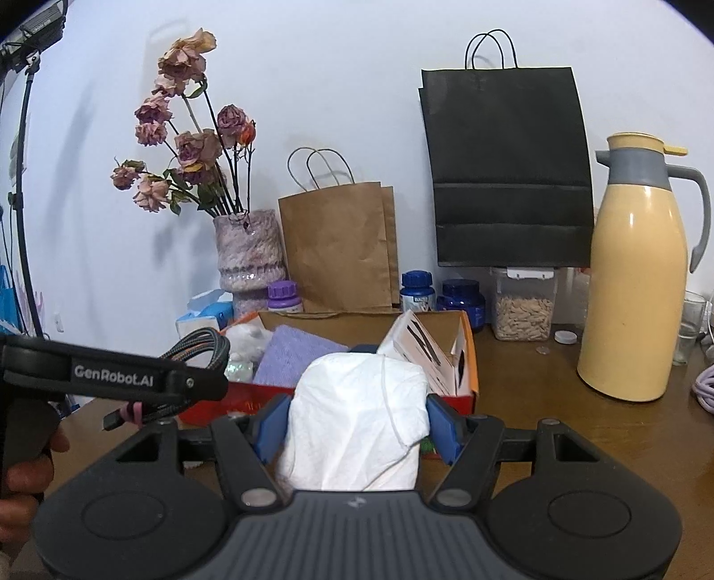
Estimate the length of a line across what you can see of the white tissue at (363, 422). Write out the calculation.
True span ~ 5.2 cm
Opposite edges: (288, 421), (428, 423)
Span in pixels = sqrt((428 - 288)**2 + (423 - 421)**2) = 140 px
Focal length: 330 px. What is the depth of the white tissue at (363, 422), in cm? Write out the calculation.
Depth = focal length * true span / span in pixels = 330 * 5.2 / 140 = 12.3 cm
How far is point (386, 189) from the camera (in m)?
0.546
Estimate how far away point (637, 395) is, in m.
0.275
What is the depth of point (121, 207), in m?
0.758
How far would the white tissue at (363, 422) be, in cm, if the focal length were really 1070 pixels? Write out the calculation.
Depth = focal length * true span / span in pixels = 1070 * 5.2 / 140 = 39.7 cm
